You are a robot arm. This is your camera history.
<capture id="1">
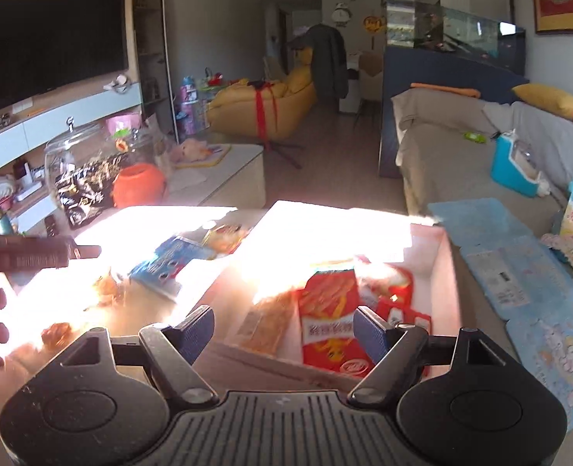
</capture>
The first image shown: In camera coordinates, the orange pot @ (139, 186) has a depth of 24 inches.
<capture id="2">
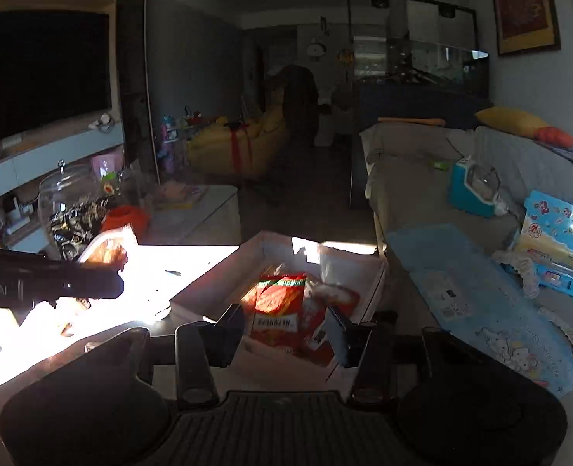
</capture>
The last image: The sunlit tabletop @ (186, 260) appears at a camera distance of 19 inches.
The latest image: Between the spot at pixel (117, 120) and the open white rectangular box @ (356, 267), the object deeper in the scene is the spot at pixel (117, 120).
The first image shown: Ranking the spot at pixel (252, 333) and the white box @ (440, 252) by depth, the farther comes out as the white box @ (440, 252).
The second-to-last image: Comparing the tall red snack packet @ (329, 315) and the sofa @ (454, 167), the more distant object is the sofa.
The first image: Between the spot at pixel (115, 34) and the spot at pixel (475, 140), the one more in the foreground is the spot at pixel (475, 140).
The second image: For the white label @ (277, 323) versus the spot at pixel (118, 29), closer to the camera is the white label @ (277, 323).
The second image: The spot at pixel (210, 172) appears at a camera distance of 74 inches.
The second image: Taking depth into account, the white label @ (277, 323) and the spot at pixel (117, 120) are 100 inches apart.
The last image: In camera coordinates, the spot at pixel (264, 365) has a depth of 10 inches.
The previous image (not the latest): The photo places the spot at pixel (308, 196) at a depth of 65 inches.
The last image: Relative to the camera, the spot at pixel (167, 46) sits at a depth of 104 inches.
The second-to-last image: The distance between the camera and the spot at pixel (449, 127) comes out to 50 inches.
